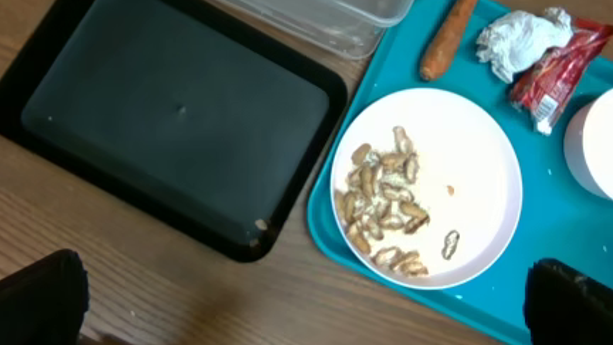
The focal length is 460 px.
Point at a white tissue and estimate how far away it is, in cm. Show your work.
Location: (522, 34)
Endpoints: (487, 62), (564, 10)
Apparent span = sqrt((564 - 487)^2 + (62 - 10)^2) = 93 px
Physical span ≈ 8.6 cm
Depth = focal length * physical span / apparent span = 460 * 8.6 / 93 = 42.5 cm
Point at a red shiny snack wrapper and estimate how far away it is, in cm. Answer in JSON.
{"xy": [544, 88], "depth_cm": 45.4}
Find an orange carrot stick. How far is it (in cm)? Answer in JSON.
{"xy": [443, 47], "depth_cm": 44.7}
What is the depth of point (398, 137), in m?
0.448
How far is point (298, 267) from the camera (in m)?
0.426
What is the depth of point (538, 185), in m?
0.467
